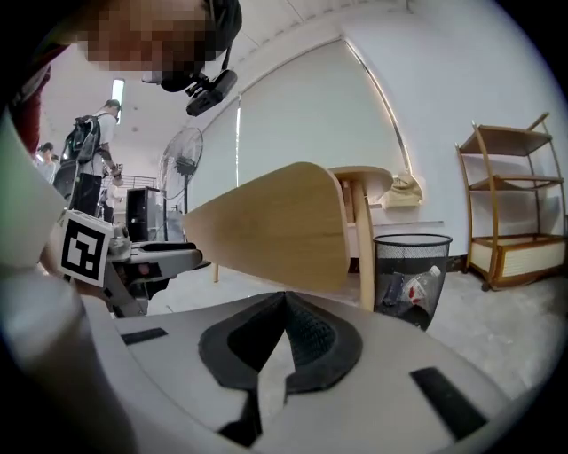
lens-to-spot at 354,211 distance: 12 inches
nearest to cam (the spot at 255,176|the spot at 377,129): the spot at 377,129
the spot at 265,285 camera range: 29 inches
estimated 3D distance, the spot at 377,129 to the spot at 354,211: 40 inches
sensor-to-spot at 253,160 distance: 59 inches
